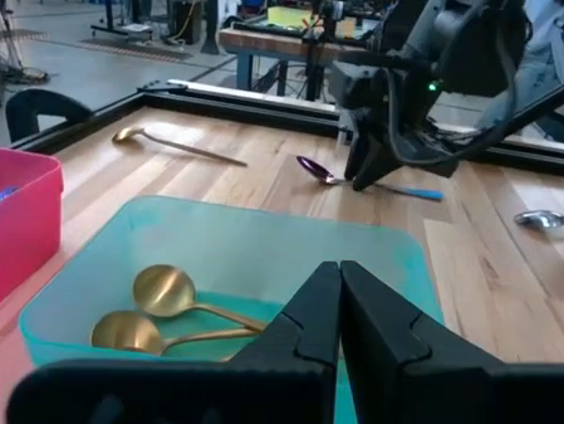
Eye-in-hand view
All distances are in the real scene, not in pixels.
As the crow flies, pixel (178,24) to pixel (553,292) is 5.865 metres.
The distance from the camera to pixel (425,291) comes out to 0.216 metres.
Relative to the camera, pixel (16,135) sits at a depth of 0.512 metres.
